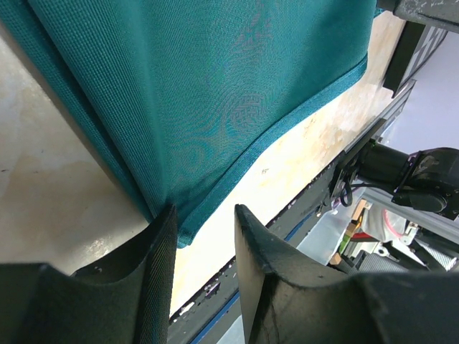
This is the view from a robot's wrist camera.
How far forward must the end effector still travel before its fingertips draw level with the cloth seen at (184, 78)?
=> 2 centimeters
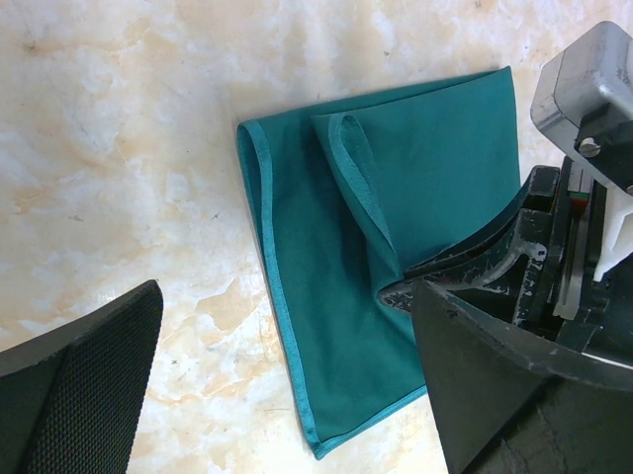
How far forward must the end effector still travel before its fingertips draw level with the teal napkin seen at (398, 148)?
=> 16 centimeters
